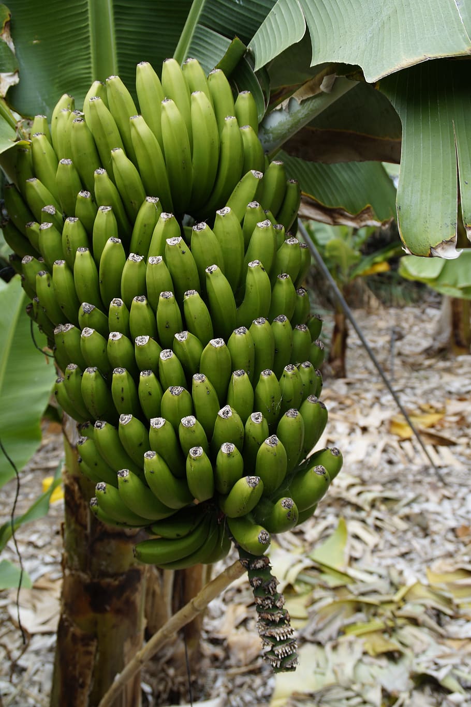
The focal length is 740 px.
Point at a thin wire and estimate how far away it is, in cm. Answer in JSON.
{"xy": [363, 341], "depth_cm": 247.9}
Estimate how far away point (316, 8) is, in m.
1.67
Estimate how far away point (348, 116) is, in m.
2.03
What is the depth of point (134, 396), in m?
1.55
